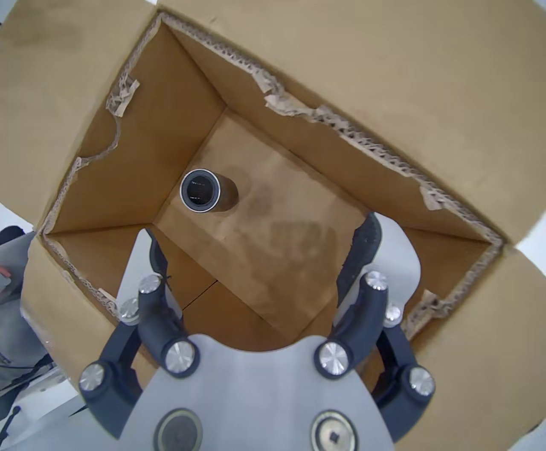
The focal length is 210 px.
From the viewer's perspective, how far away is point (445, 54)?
102 mm

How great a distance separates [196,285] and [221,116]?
0.793 ft

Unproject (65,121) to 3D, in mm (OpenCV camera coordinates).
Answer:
(-166, -80, 159)

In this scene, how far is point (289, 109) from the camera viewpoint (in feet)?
0.47

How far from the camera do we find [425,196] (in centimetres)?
12.3

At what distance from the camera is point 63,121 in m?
0.16

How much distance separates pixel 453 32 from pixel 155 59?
216 mm

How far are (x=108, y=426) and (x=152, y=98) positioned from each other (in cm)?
23.1

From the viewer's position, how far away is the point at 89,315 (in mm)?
167

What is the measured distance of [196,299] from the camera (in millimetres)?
244

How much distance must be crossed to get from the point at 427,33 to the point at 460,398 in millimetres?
232

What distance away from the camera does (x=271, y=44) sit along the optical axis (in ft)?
0.41

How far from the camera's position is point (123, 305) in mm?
81

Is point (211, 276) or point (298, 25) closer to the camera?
point (298, 25)

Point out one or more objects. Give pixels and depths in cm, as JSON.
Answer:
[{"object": "small dark upright cylinder", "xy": [200, 193], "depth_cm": 25.2}]

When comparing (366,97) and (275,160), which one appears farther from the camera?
(275,160)

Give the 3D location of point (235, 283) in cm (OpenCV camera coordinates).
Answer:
(-4.4, 10.0, 30.3)

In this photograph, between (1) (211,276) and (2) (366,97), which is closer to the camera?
(2) (366,97)
